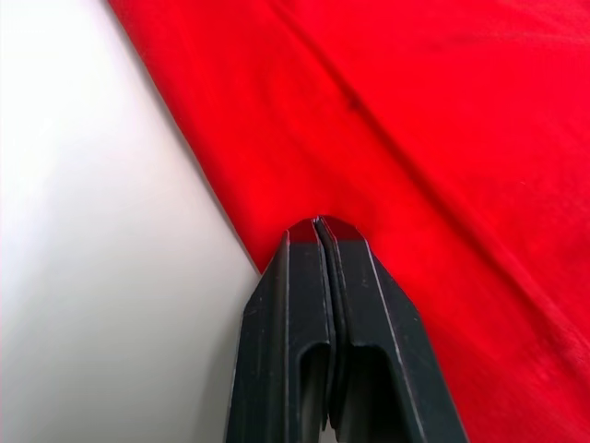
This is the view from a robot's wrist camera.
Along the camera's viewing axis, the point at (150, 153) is 11.4cm out.
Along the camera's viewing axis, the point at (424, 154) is 10.7cm out.
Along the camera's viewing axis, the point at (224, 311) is 9.2cm out.
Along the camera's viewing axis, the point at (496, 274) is 9.0cm out.
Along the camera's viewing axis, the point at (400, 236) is 9.5cm out.
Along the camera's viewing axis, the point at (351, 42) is 13.0cm out.
